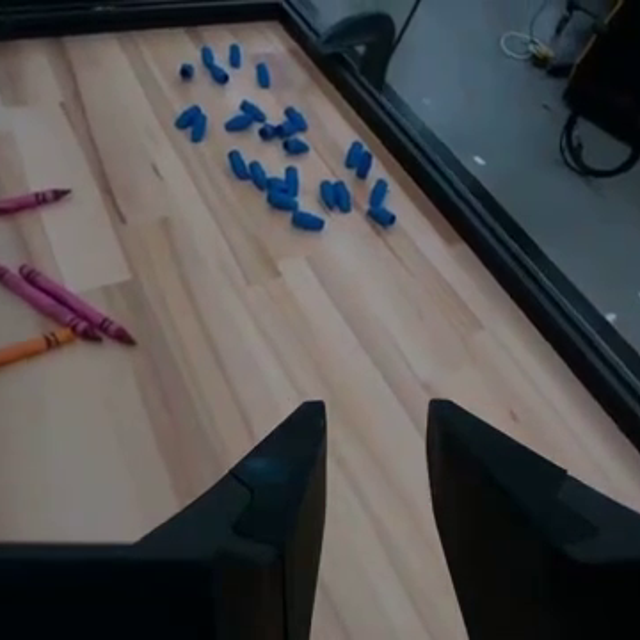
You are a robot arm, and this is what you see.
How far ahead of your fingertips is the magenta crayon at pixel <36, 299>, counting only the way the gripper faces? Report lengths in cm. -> 24.0 centimeters
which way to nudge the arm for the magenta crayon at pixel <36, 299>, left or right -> Left
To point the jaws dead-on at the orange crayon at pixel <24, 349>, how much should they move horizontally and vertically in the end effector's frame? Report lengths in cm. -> Left: 18.2 centimeters / down: 7.6 centimeters
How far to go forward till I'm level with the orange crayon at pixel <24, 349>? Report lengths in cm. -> 21.0 centimeters
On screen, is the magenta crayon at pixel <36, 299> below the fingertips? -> No
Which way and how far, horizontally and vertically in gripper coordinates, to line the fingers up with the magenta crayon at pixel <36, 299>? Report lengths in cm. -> Left: 18.5 centimeters / down: 5.6 centimeters
